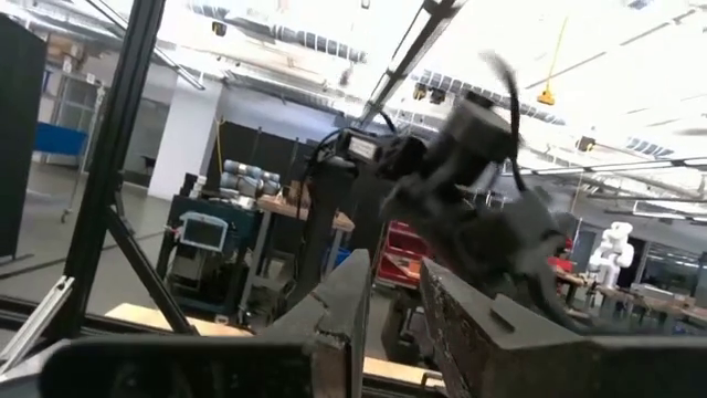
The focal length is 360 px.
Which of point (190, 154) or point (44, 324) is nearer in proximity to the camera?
point (44, 324)

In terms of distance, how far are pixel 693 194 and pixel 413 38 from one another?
453.0 cm

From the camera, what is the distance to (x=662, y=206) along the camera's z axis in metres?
4.59

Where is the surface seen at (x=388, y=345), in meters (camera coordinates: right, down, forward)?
(0.268, 1.160, 2.852)

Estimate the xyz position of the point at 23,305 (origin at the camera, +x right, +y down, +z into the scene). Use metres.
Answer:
(-0.580, 0.184, 0.618)

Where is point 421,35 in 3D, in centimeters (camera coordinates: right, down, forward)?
(41.0, -101.6, 219.0)

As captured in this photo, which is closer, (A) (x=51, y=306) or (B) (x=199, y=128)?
(A) (x=51, y=306)

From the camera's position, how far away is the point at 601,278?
297.7 cm

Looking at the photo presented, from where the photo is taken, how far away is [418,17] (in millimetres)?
2051

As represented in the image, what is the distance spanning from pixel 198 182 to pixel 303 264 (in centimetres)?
222.7

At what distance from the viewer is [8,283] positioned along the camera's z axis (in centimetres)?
233.0

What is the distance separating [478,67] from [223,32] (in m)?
3.08

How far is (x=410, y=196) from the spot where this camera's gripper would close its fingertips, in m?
0.24

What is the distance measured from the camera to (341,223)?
2879 millimetres

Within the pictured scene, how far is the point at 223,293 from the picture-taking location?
2.70 m

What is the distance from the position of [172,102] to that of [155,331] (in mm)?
5191

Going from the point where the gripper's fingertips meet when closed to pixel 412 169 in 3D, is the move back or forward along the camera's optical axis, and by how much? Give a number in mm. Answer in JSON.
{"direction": "forward", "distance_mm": 249}

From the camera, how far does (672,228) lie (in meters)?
4.53

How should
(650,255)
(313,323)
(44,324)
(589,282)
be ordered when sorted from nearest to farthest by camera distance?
(313,323) < (44,324) < (589,282) < (650,255)

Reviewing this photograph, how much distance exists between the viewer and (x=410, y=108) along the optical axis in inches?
174.82

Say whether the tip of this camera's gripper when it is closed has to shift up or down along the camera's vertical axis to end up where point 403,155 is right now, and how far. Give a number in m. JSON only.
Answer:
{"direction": "up", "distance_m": 0.065}

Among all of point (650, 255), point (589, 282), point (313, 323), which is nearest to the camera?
point (313, 323)

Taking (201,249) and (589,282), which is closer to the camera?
(201,249)

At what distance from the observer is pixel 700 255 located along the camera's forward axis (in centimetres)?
445.4

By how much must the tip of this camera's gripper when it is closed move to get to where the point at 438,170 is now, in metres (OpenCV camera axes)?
(0.065, -0.046, 0.216)

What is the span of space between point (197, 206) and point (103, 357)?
265.2 cm

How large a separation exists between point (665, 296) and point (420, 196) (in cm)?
382.1
